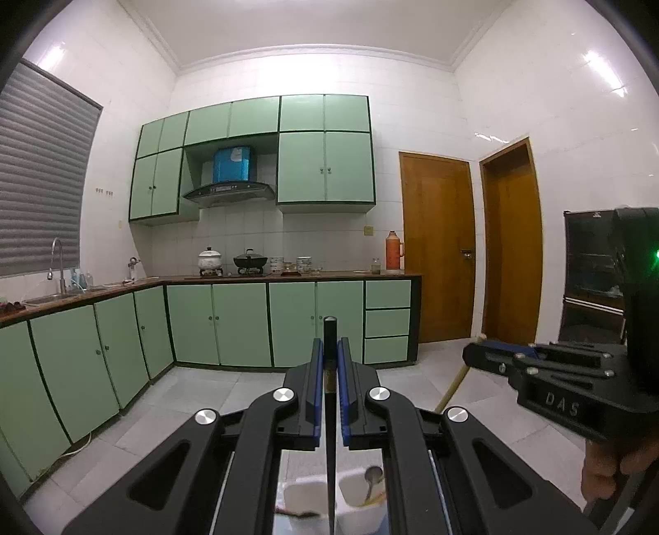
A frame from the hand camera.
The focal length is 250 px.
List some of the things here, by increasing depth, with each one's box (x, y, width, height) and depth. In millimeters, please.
- metal ladle: [364, 465, 19, 38], 290 mm
- black range hood: [184, 181, 91, 27], 1890 mm
- glass jar: [371, 258, 10, 17], 1974 mm
- white pot: [198, 247, 24, 23], 2033 mm
- orange thermos: [386, 231, 18, 39], 2046 mm
- brown wooden door: [481, 140, 61, 204], 2075 mm
- brown wooden door: [400, 153, 75, 189], 2462 mm

